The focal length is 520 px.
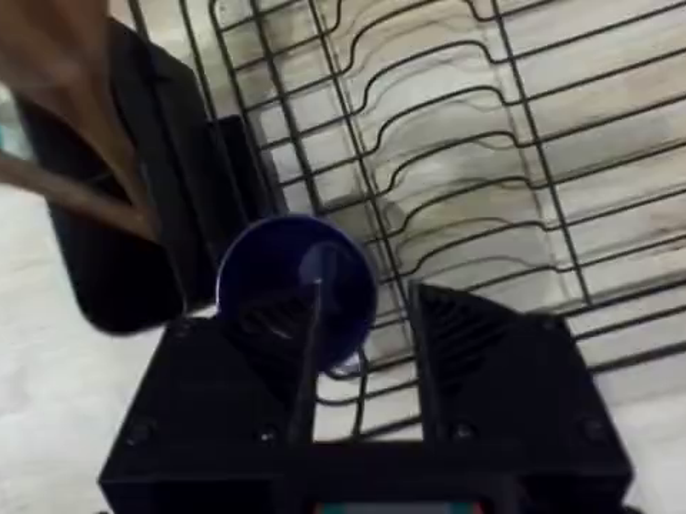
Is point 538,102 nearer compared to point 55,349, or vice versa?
point 538,102

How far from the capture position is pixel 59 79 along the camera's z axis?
0.197m

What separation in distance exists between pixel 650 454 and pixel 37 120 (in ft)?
1.342

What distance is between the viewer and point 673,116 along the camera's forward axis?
0.327m

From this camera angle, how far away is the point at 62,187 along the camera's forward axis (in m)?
0.244

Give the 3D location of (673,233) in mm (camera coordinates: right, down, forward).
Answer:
(214, -15, 330)

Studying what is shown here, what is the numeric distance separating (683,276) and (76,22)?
0.360m

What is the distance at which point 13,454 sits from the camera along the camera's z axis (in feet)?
1.320

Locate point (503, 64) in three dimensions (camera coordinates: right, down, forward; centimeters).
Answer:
(10.6, -12.7, 34.0)

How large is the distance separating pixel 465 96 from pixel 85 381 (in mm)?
340

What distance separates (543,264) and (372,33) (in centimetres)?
19.4

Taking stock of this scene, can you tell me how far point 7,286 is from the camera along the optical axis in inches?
15.64

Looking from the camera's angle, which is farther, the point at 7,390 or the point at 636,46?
the point at 7,390

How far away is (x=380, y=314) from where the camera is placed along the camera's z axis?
0.358 m

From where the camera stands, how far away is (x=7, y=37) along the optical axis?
179 millimetres

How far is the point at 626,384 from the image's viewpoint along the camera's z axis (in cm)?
34.0

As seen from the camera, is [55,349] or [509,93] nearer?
[509,93]
